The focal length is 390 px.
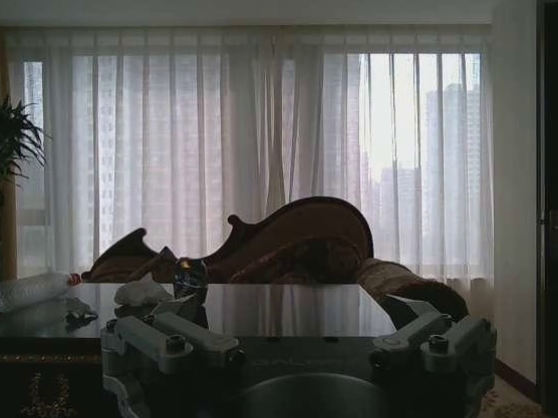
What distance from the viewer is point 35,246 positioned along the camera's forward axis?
287.1 centimetres

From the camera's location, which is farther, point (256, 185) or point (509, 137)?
point (256, 185)

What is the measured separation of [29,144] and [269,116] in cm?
159.4

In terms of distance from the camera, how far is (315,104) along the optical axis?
113.87 inches

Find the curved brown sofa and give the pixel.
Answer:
[298, 241]

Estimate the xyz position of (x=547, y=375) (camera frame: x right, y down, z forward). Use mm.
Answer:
(1296, 806, 1884)

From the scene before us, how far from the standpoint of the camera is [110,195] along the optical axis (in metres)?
2.86

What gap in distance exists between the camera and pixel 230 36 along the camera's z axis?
112.85 inches

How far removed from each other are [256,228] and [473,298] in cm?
175.2

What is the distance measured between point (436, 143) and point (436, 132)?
8.1 cm

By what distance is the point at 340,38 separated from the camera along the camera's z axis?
2.89m

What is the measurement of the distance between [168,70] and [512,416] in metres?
2.96

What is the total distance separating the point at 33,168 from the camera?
2869mm

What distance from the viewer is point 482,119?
2877 mm

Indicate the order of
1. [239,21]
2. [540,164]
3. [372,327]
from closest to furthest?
[372,327] → [540,164] → [239,21]

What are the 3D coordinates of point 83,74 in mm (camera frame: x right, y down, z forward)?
(-1442, -995, 2864)

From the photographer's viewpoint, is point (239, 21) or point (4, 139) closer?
point (4, 139)

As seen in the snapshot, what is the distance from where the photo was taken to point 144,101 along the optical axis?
2864 mm
